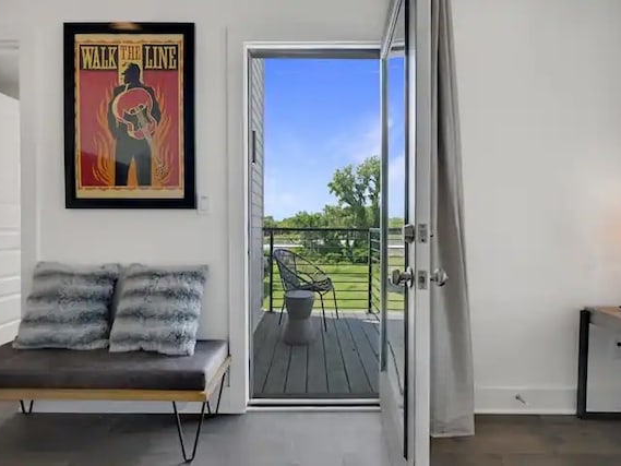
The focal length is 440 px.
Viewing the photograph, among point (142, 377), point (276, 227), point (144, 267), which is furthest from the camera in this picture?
point (276, 227)

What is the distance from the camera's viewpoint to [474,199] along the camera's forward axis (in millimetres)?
2573

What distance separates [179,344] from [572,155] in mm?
2416

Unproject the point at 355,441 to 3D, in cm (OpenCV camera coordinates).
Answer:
(23, 106, 225)

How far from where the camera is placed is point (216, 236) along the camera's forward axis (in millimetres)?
2568

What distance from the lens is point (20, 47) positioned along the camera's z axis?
2.53 meters

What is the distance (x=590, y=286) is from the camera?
256cm

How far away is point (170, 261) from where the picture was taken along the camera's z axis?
257 centimetres

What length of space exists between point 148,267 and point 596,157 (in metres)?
2.64

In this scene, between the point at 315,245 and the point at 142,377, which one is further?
the point at 315,245

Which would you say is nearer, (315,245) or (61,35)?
(61,35)

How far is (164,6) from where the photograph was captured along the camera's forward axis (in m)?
2.53

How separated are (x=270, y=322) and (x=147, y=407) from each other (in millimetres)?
1867

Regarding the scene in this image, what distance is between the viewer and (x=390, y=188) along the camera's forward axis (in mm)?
2372

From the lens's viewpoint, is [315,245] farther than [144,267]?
Yes

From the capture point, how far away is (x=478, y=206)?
2.57 metres

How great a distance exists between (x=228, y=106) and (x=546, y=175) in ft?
6.15

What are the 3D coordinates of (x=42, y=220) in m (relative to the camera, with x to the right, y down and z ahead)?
(-1.54, -0.07, 2.57)

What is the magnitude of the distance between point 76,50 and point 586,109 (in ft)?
9.63

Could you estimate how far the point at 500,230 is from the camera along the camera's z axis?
2.57m

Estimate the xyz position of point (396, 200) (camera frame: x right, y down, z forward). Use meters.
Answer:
(0.40, -0.15, 2.07)

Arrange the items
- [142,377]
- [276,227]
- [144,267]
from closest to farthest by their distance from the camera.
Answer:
[142,377] < [144,267] < [276,227]

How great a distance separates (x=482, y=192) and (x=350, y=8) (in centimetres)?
130
